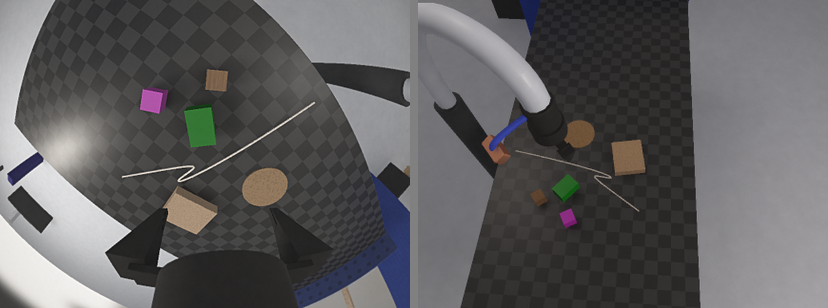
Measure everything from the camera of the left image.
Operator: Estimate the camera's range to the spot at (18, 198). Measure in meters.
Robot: 1.28 meters.
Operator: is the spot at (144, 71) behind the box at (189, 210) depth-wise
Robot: No.
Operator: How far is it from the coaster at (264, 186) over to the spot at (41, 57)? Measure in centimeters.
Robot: 60 centimeters.
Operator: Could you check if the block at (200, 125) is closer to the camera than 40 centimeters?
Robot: Yes.
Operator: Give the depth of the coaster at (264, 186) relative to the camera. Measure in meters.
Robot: 0.37 meters.
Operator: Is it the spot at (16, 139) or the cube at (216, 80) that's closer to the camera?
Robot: The cube at (216, 80).
